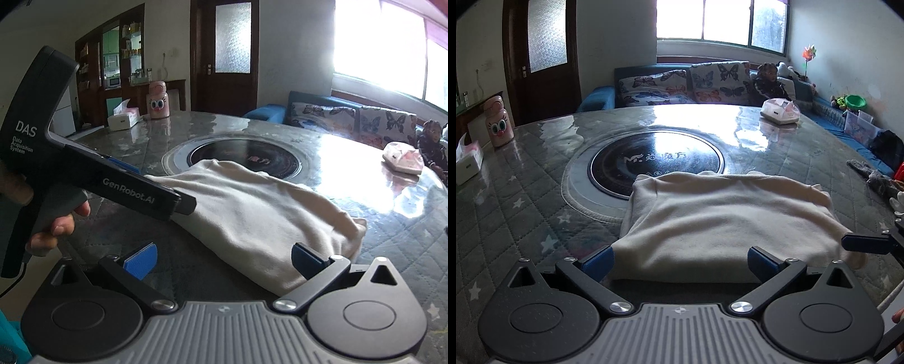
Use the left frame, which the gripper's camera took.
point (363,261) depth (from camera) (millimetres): 189
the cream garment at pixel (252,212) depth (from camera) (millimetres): 234
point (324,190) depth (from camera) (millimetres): 315
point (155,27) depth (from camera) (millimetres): 2024
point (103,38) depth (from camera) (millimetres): 2725
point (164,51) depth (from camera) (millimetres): 2182
